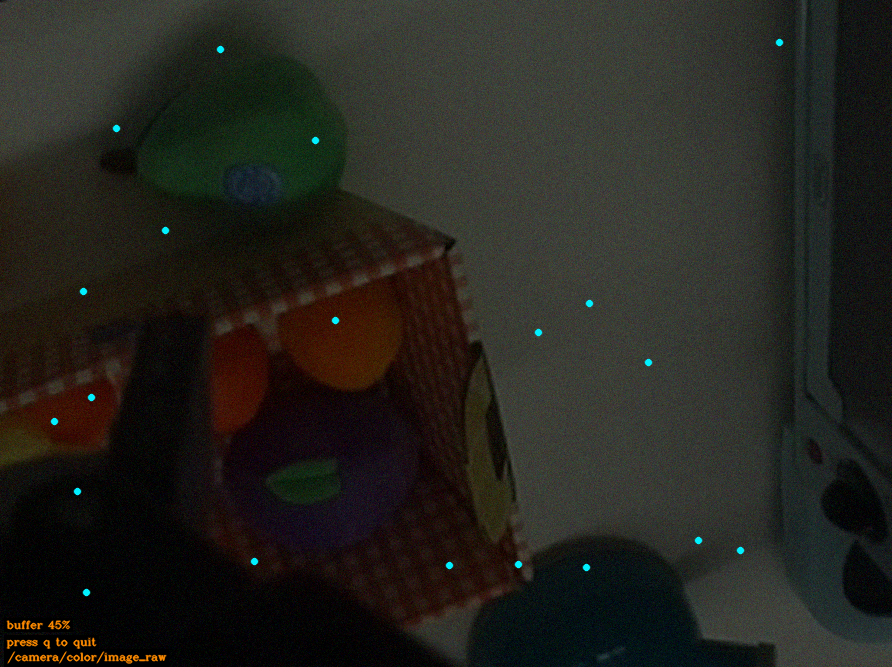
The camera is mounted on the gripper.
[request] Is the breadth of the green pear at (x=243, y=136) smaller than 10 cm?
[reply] yes
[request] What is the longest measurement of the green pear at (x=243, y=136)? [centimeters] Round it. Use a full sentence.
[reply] Lengthwise, the green pear at (x=243, y=136) comes in at around 8 cm.
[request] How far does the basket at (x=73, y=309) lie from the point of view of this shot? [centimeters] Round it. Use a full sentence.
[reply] The distance between the lens and the basket at (x=73, y=309) is 58 cm.
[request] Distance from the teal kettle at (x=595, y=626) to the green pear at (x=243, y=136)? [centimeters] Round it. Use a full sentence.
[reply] As the crow flies, the green pear at (x=243, y=136) to the teal kettle at (x=595, y=626) is 36 cm.
